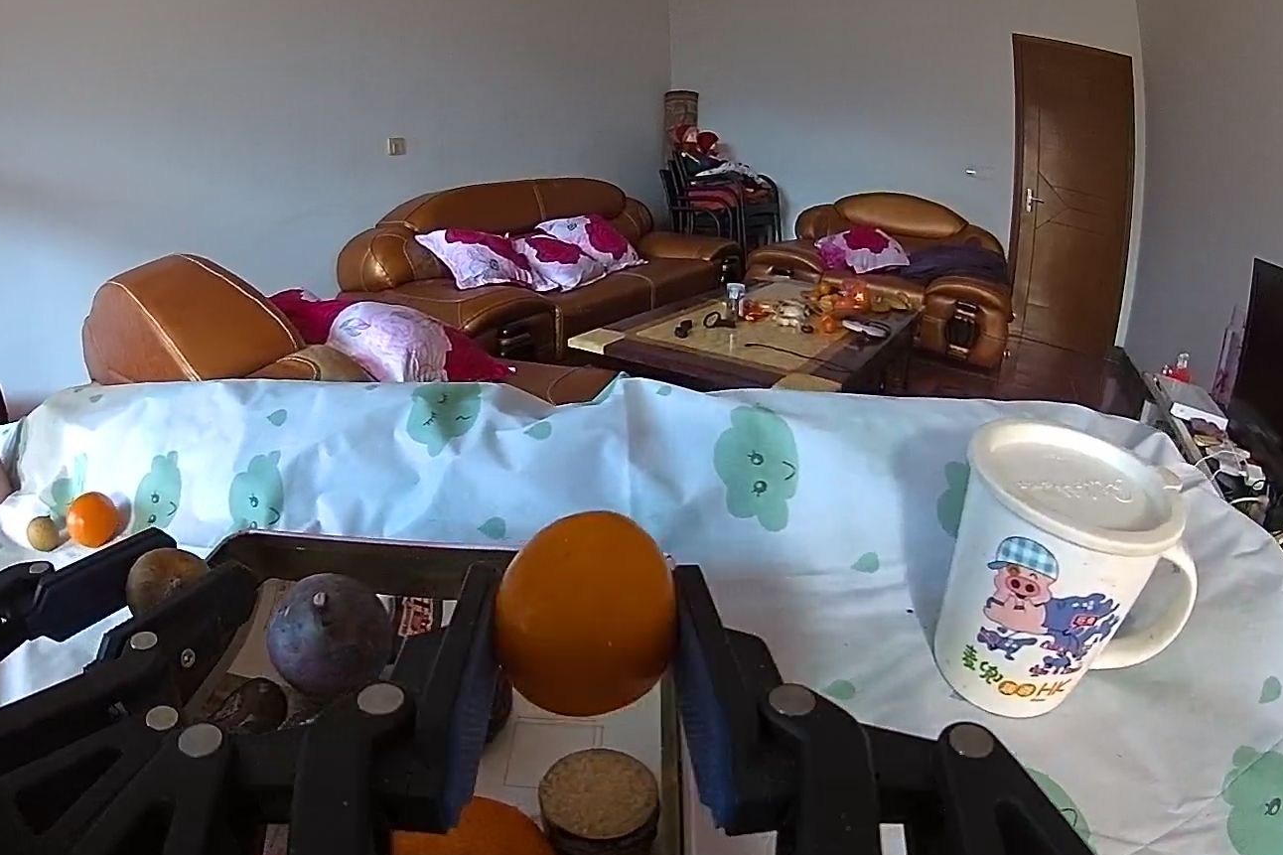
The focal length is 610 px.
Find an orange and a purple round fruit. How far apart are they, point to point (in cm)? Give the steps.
Orange: pixel (585, 604), depth ≈ 10.0 cm
Purple round fruit: pixel (326, 641), depth ≈ 19.8 cm
Offset in the image plane ≈ 10.4 cm
Depth offset = 19.8 - 10.0 = 9.8 cm
Straight-line distance = √(offset in the image plane² + depth offset²) = √(10.4² + 9.8²) = 14.3 cm
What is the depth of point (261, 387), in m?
0.368
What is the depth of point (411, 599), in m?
0.258
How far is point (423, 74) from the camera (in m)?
2.675
